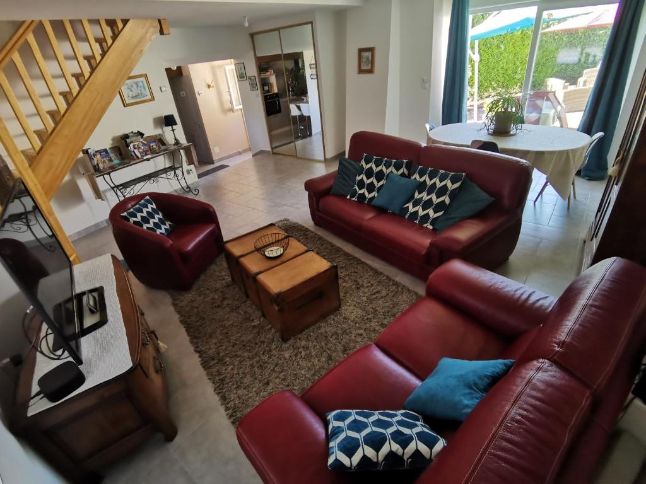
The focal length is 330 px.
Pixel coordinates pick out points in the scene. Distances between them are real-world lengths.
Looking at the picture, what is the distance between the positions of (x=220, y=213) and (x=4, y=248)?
313 centimetres

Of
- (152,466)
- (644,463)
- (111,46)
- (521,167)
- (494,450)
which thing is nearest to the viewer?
(494,450)

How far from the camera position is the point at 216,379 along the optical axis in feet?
6.84

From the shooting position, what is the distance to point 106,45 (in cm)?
359

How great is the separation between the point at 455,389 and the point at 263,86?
19.7 ft

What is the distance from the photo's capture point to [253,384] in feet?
6.64

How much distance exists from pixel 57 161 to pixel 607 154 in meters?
6.32

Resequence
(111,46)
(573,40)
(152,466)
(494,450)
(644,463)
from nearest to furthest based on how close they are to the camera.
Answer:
(494,450)
(644,463)
(152,466)
(111,46)
(573,40)

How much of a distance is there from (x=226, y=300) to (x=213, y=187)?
308cm

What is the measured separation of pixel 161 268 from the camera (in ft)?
9.08

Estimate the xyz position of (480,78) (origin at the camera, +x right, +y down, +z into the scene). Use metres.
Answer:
(2.43, -2.53, 5.06)

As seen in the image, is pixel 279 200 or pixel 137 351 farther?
pixel 279 200

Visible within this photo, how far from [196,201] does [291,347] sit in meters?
1.74

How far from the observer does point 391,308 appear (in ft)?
8.07

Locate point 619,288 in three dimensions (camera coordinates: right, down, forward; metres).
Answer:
(0.96, 0.15, 1.07)

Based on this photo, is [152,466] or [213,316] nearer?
[152,466]

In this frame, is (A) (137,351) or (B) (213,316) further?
(B) (213,316)

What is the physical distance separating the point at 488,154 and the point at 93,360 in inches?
116

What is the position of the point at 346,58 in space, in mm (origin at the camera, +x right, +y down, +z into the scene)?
(381, -2959, 5273)

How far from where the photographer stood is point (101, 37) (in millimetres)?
3865

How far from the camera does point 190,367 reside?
2197 mm

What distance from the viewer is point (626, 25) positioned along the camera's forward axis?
12.0 feet

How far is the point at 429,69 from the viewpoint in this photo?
482 centimetres
